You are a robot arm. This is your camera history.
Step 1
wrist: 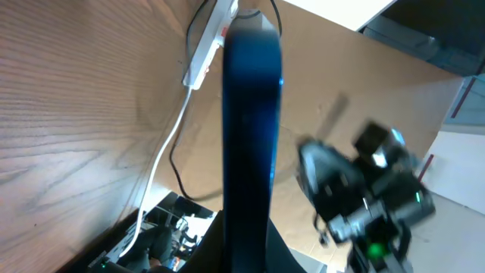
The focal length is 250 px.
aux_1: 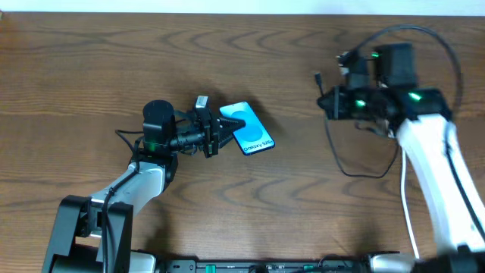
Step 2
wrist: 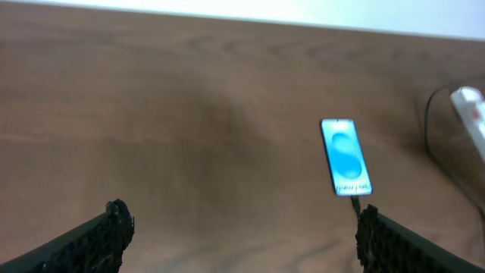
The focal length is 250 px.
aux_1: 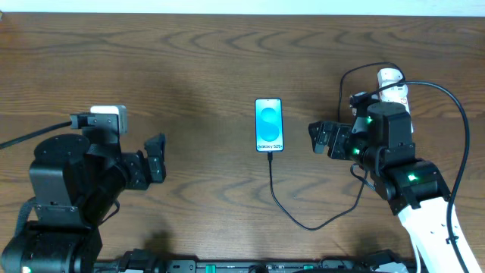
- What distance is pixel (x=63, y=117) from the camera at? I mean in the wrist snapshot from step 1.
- 224 millimetres
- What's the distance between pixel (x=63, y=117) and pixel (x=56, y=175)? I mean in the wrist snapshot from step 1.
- 68 millimetres
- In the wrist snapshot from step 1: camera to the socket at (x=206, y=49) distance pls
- 471 millimetres
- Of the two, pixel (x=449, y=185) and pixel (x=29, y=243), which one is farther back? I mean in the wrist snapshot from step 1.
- pixel (x=449, y=185)
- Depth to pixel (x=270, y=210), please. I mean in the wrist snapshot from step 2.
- 433 millimetres
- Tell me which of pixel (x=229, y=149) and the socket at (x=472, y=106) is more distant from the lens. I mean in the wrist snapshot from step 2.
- the socket at (x=472, y=106)
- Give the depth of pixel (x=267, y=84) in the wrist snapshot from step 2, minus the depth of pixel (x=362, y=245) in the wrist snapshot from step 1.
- 219 millimetres
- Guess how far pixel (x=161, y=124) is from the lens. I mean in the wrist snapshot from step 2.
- 479 millimetres
